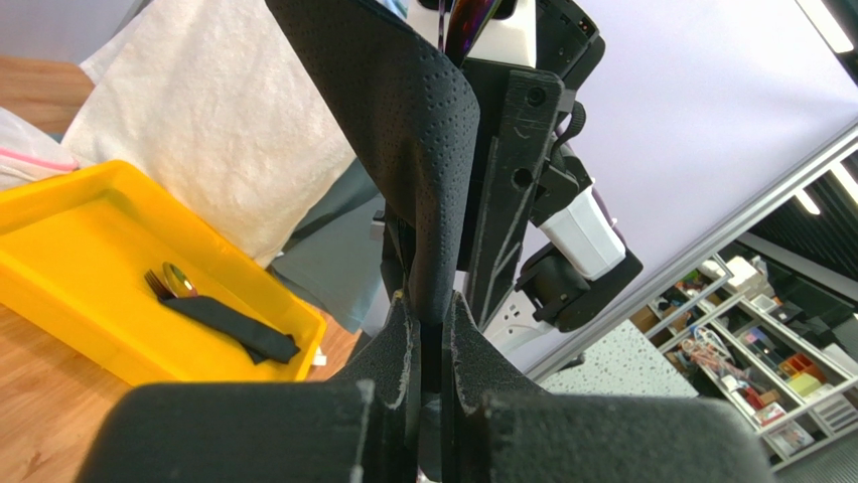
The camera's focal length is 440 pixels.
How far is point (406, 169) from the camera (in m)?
0.115
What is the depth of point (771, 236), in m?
4.320
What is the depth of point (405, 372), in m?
0.079
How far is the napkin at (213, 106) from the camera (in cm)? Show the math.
Physical span ≈ 34.4 cm
Opposite edges: (118, 53), (338, 176)
Apparent span = √((338 − 118)² + (176 − 53)²) = 252 px
Depth = focal length × physical span / apparent span = 440 × 34.4 / 252 = 60.1 cm
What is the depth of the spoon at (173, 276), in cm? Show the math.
Physical span ≈ 5.3 cm
Opposite edges: (163, 264), (189, 296)
Apparent span = √((189 − 163)² + (296 − 264)²) = 41 px
Depth = focal length × physical span / apparent span = 440 × 5.3 / 41 = 56.9 cm
